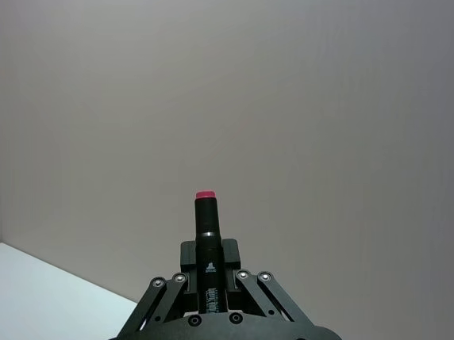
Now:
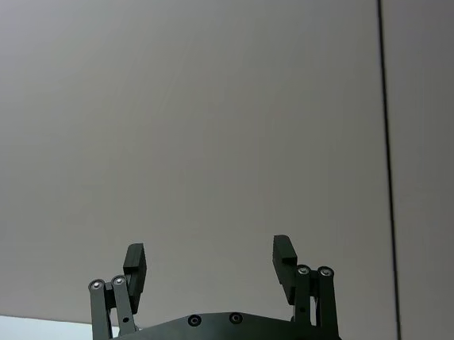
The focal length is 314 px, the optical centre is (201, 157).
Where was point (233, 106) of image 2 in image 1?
[377, 104]
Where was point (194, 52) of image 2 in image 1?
[342, 38]
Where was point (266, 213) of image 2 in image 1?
[388, 239]
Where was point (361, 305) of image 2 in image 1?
out of view
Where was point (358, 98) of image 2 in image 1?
out of view
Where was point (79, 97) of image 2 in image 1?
[202, 72]
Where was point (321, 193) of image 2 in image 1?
out of view
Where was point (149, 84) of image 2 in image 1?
[281, 67]
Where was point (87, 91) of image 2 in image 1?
[212, 67]
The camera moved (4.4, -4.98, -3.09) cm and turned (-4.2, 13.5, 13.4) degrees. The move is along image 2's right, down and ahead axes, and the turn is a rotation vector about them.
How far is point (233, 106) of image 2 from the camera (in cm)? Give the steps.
Same point in image 1: (377, 104)
Lens distortion: small
Corrected for the turn = (377, 104) rotated by (4.2, -13.5, -13.4) degrees = (275, 57)
Shift in y = 57 - 106 = -49 px
Pixels from centre = 57 - 157 = -100 px
Depth = (focal length * move down - pixels from centre * move ahead) / shift = (314 * (-4.98) - (-100) * (-3.09)) / (-49) = (-1563.72 - 309) / (-49) = -1872.72 / (-49) = 38.2 cm
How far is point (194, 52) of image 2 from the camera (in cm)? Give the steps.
Same point in image 1: (342, 38)
Lens distortion: small
Corrected for the turn = (342, 38) rotated by (4.2, -13.5, -13.4) degrees = (232, -1)
Shift in y = -1 - 52 = -53 px
Pixels from centre = -1 - 157 = -158 px
Depth = (focal length * move down - pixels from centre * move ahead) / shift = (314 * (-4.98) - (-158) * (-3.09)) / (-53) = (-1563.72 - 488.22) / (-53) = -2051.94 / (-53) = 38.7 cm
